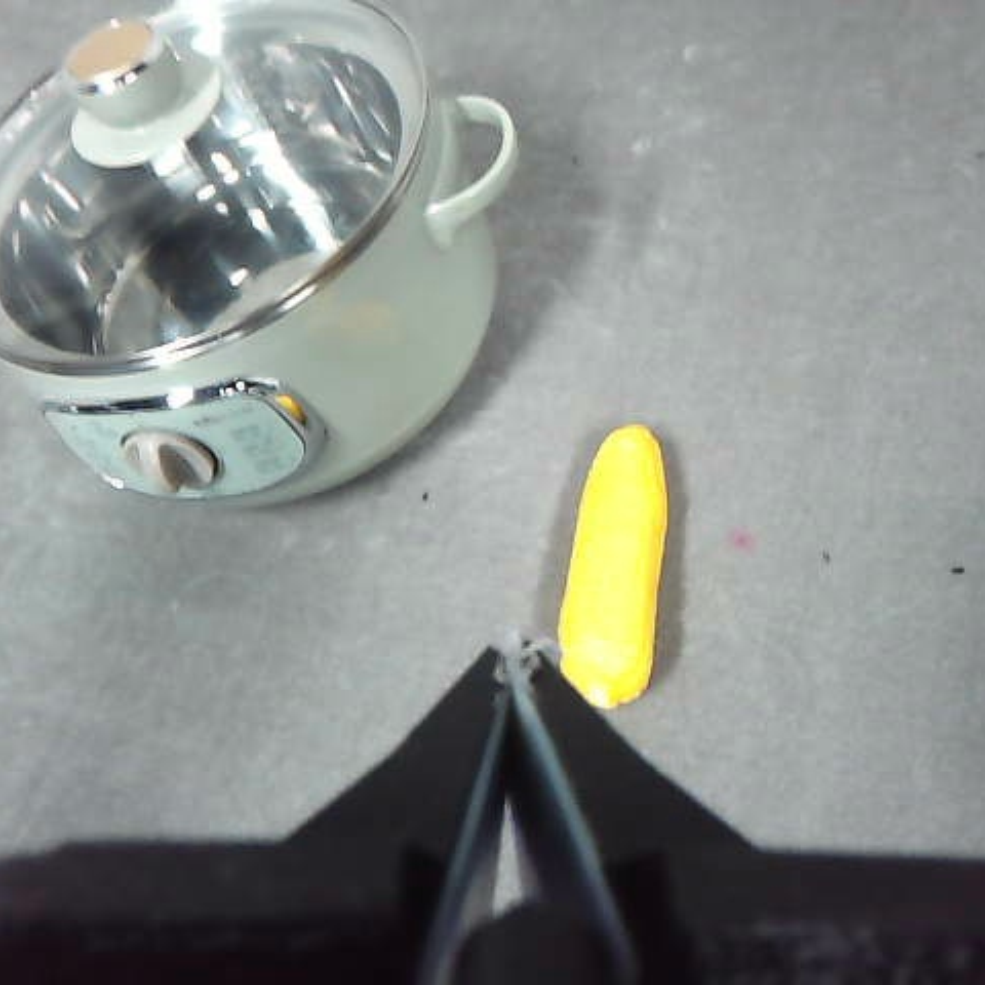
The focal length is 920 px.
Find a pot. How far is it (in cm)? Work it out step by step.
Location: (290, 370)
Opposite edges: (60, 435), (418, 53)
Span in the image = √((418 − 60)² + (435 − 53)²) = 524 px
Actual span ≈ 23.4 cm
Depth = focal length × actual span ÷ span in the image = 920 × 23.4 ÷ 524 = 41.1 cm
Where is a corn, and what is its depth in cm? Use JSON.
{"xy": [618, 561], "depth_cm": 39.5}
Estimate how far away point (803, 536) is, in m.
0.418
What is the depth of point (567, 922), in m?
0.080
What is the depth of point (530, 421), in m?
0.479
